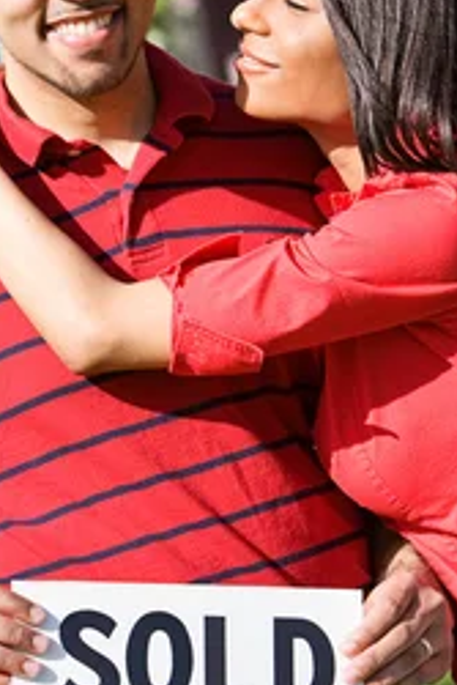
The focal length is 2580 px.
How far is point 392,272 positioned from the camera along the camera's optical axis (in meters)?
3.03

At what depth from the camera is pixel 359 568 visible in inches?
127

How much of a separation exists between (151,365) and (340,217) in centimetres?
29

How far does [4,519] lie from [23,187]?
43 centimetres

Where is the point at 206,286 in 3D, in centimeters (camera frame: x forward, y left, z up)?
(308, 3, 7)

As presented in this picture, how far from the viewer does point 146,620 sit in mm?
2953

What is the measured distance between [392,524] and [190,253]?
1.38ft

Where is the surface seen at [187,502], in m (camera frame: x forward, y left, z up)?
(3.13, 0.05, -0.19)

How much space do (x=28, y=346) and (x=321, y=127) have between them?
479mm

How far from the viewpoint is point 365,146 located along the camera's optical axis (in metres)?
3.17

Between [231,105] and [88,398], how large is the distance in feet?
1.71

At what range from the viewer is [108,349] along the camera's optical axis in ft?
10.0

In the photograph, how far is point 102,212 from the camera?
3295 millimetres

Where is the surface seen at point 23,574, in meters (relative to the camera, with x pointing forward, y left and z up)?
(3.15, 0.25, -0.28)

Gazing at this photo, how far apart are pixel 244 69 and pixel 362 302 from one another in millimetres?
410

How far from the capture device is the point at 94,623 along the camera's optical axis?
116 inches

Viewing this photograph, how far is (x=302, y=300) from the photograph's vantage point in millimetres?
3031

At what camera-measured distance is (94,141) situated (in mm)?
3340
